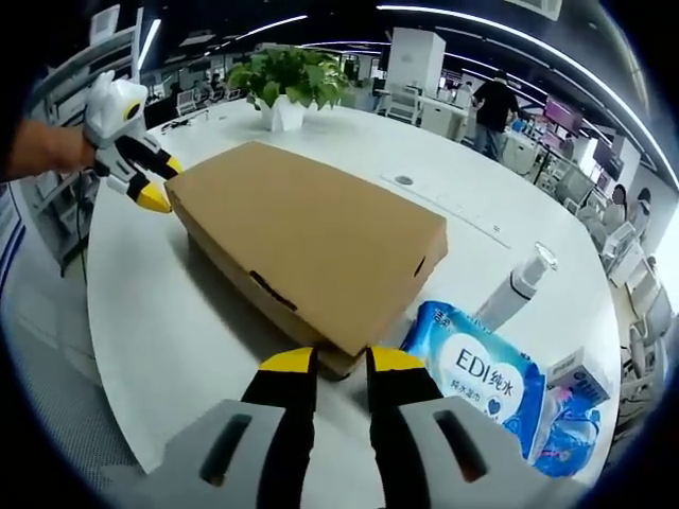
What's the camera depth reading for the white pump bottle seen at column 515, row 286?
15.0 cm
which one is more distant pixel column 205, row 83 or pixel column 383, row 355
pixel column 205, row 83
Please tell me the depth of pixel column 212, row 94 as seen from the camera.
420.1 cm
